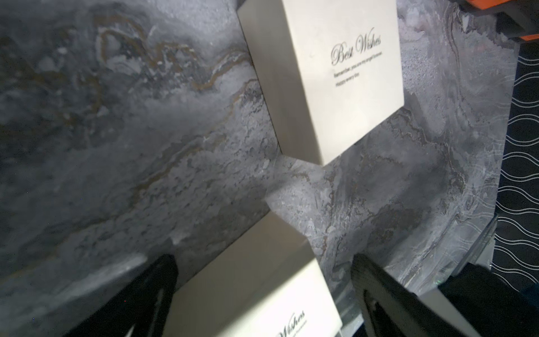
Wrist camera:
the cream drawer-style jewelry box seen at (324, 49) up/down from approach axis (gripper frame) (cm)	up by 9.1
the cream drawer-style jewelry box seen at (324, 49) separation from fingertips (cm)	10.0
